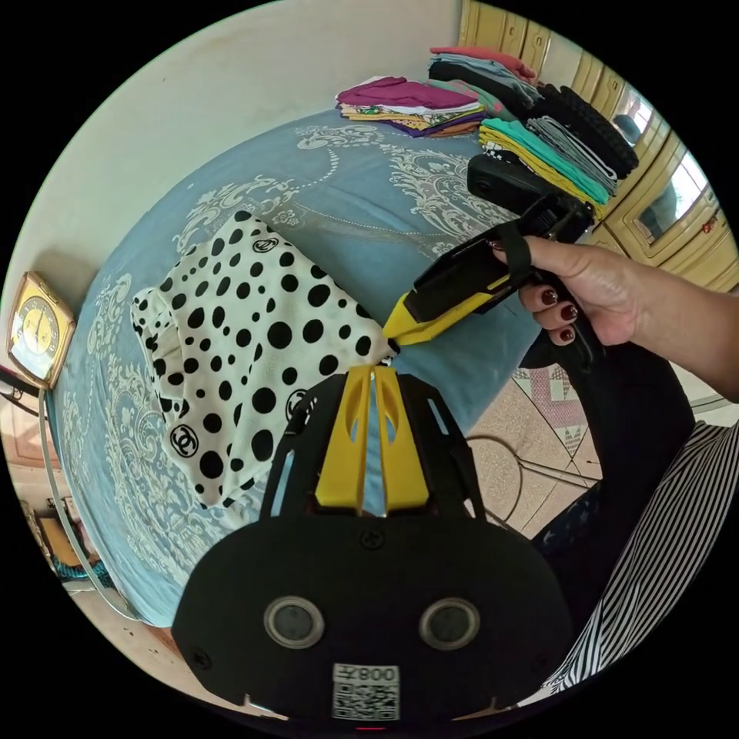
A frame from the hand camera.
closer one? the spot at pixel x=237, y=259 / the spot at pixel x=453, y=198
Answer in a sentence.
Answer: I'd say the spot at pixel x=237, y=259.
how far away is the spot at pixel x=382, y=242 from the spot at pixel x=295, y=338
(Unit: cm) Tell me briefly.
Answer: Just about 28 centimeters.
Depth comparison between the spot at pixel x=540, y=390 and the spot at pixel x=249, y=275: which is farther? Answer in a sentence.
Answer: The spot at pixel x=540, y=390 is more distant.
From where the camera is, is the spot at pixel x=382, y=242 the more distant one compared to the spot at pixel x=295, y=338? Yes or no?
Answer: yes
Along the viewing direction, how far away is the spot at pixel x=477, y=443 (cm)? Tell me briefly.
Answer: 111 centimeters.
